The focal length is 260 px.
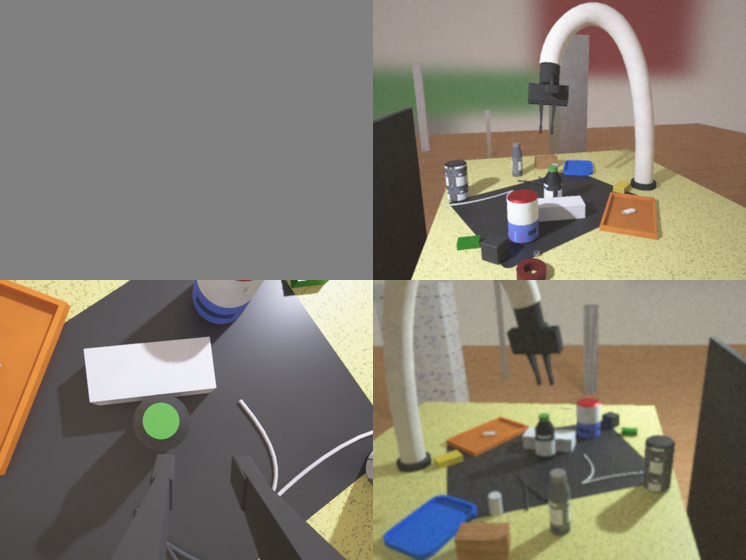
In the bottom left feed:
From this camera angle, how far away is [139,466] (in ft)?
1.100

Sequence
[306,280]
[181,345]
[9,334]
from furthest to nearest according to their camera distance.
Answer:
[306,280]
[9,334]
[181,345]

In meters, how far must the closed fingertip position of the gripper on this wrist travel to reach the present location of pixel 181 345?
0.216

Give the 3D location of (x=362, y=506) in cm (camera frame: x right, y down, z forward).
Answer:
(24.2, 11.8, 35.9)

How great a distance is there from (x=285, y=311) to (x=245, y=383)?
11.7 centimetres

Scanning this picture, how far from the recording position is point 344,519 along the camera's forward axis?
356 mm

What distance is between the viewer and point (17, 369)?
0.324m

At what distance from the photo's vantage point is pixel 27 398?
314 mm

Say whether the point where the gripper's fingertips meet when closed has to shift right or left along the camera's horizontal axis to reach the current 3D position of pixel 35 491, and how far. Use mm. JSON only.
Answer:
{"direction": "left", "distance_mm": 195}

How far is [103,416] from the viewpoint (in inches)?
13.15

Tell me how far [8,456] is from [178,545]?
23.8cm

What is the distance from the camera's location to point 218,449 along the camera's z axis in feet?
1.131

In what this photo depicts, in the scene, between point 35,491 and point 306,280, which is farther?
point 306,280

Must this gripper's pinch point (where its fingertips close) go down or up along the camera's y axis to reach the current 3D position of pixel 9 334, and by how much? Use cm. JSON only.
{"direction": "up", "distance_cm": 12.8}

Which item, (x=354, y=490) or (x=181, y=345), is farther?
(x=354, y=490)

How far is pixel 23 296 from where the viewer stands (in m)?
0.328

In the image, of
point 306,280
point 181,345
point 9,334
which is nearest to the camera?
point 181,345

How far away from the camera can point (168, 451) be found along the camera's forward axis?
33.9 centimetres

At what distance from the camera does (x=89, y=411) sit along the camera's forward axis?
13.10 inches

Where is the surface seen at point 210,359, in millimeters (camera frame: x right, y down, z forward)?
(28, -71, 307)

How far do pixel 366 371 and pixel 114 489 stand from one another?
0.380 m

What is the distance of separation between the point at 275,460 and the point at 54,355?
1.034ft

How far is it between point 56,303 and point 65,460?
0.637ft

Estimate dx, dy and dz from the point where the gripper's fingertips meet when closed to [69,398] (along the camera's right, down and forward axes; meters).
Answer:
(-0.156, -0.050, 0.212)

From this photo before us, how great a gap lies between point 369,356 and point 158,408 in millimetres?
331

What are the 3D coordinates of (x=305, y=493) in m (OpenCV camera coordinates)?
(0.161, 0.100, 0.352)
